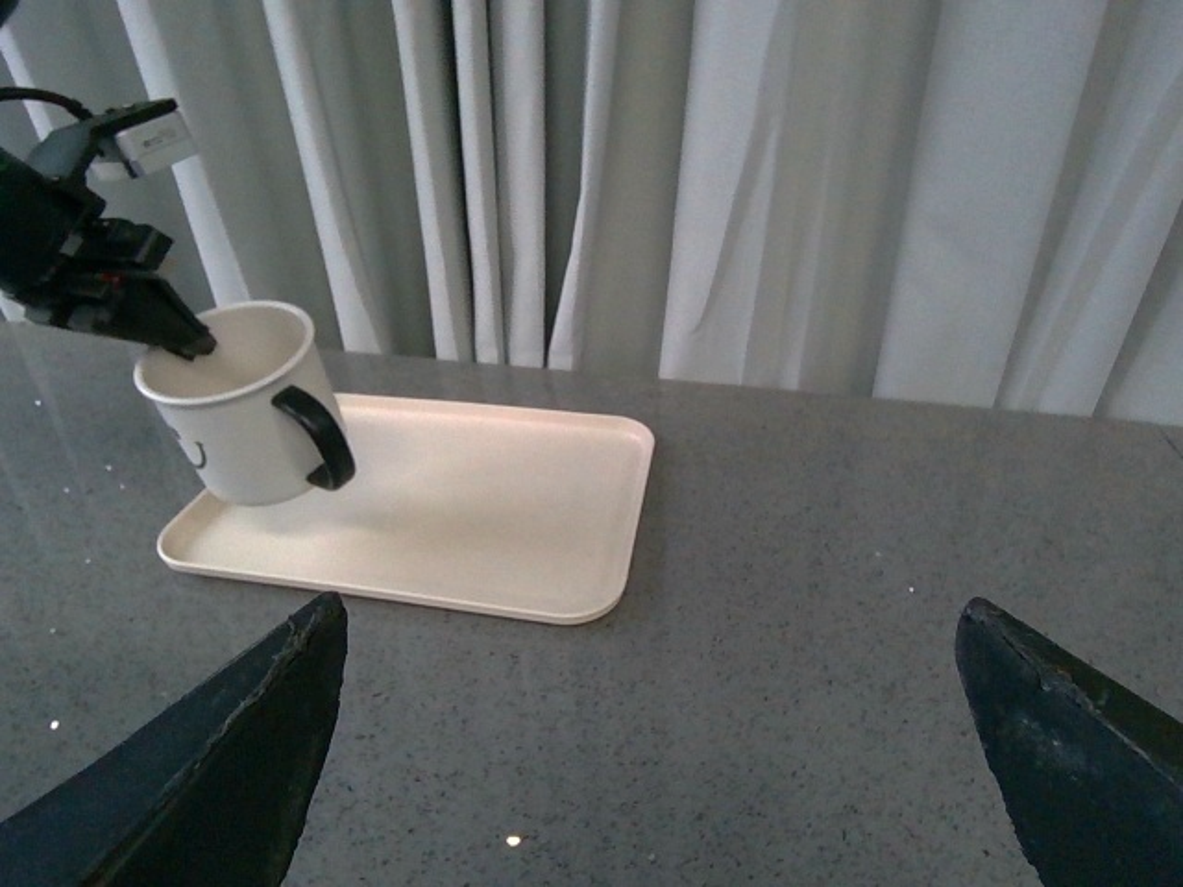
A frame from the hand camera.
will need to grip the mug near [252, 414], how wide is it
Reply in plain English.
87 millimeters wide.
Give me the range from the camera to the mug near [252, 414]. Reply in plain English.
Approximately 400 millimeters.
